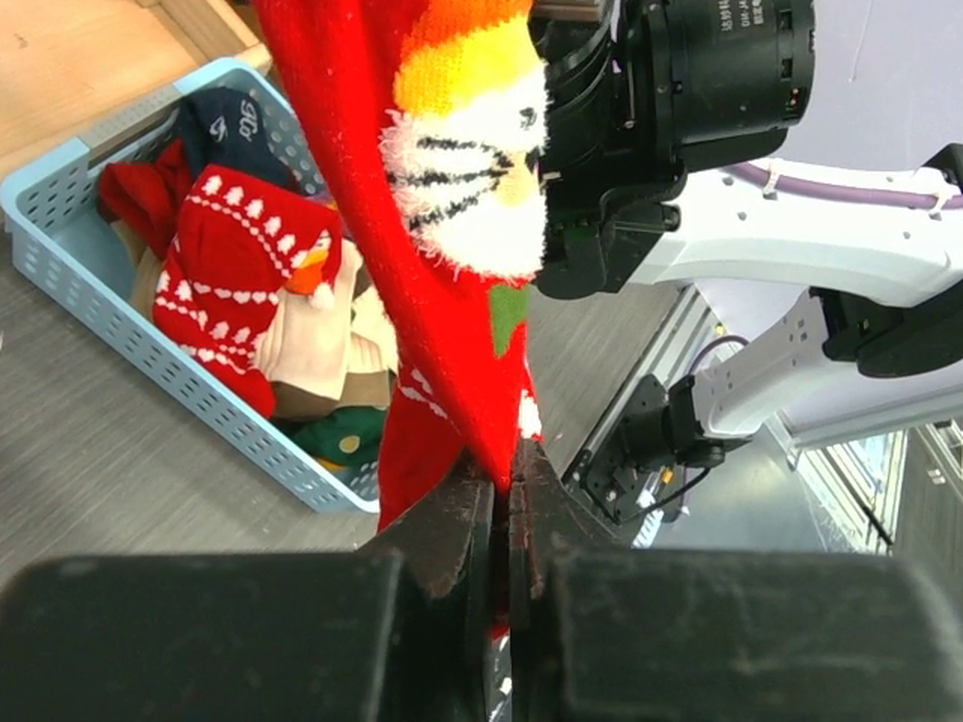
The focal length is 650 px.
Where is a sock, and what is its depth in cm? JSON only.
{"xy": [250, 226], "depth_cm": 43.2}
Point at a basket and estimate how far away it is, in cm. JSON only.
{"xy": [47, 259], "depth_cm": 38.0}
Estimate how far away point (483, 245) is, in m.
0.10
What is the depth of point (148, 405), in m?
0.44
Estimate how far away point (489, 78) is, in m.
0.09
